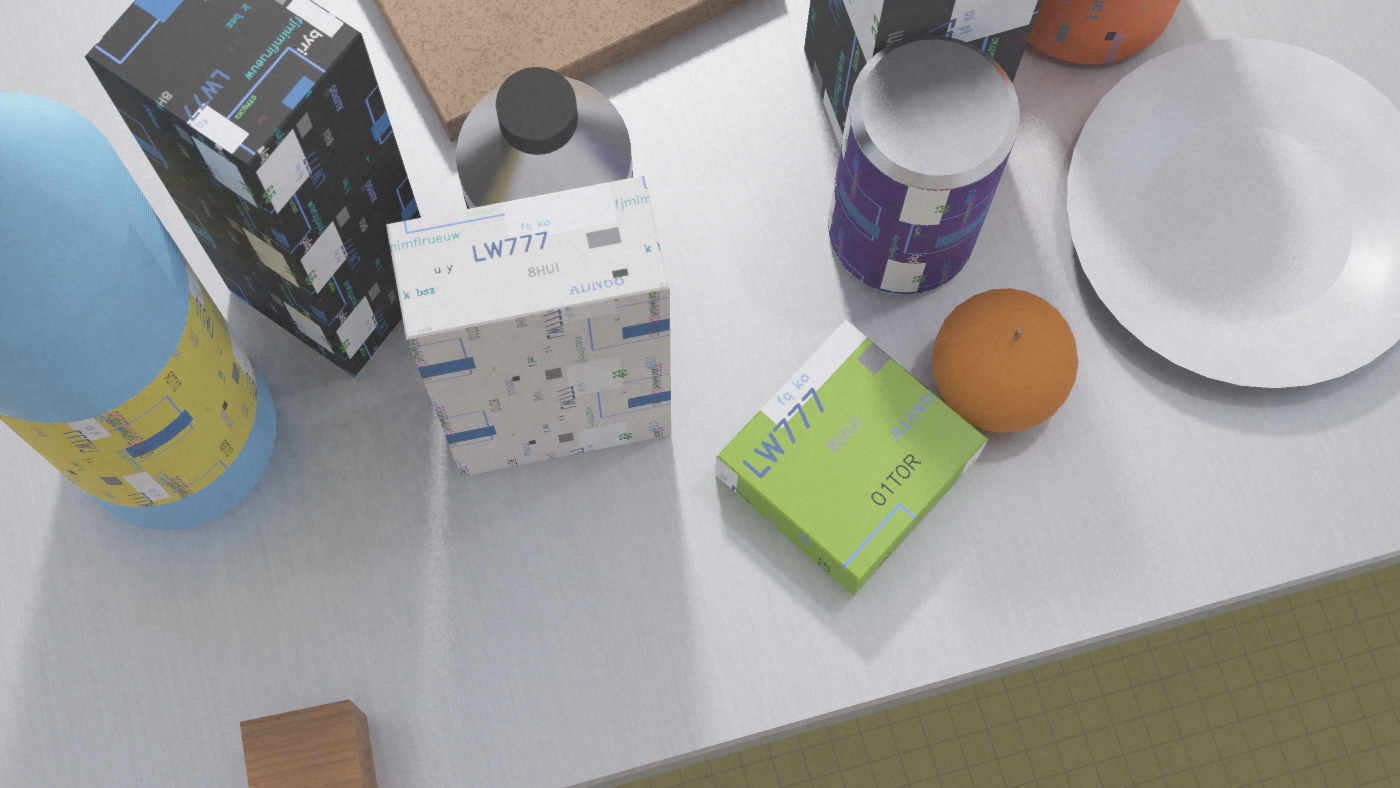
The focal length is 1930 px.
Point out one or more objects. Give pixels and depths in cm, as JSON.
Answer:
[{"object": "box", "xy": [271, 156], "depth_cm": 63.9}]

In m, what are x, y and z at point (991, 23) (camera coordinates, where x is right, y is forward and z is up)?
(0.116, 0.771, 0.148)

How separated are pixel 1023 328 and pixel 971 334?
2.1 cm

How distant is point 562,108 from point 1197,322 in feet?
0.995

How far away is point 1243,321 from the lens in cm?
84.4

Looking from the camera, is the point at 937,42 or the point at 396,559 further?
the point at 396,559

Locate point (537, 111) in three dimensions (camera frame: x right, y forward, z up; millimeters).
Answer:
(-60, 717, 105)

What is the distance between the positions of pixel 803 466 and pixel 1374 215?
0.936 feet

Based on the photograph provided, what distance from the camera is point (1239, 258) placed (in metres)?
0.854

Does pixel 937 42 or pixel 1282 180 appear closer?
pixel 937 42

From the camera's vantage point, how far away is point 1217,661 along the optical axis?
1668 millimetres

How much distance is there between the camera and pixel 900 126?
29.22 inches

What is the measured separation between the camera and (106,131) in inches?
34.31

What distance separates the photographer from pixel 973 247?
33.15 inches

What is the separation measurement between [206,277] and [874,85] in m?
0.310

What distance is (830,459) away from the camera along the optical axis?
797mm

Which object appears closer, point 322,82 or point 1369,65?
point 322,82

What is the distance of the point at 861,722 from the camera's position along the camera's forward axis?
5.408 ft
